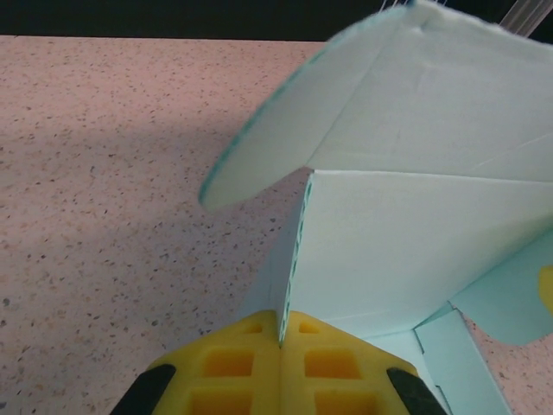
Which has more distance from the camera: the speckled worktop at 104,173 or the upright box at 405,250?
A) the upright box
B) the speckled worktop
B) the speckled worktop

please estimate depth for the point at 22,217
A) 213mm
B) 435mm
A) 213mm

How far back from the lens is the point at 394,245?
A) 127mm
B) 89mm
A) 127mm

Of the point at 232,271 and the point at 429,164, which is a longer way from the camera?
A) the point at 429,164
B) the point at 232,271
B) the point at 232,271

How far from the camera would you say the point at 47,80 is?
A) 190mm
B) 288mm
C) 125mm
B) 288mm

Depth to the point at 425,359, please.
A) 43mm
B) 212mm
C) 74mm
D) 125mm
B) 212mm

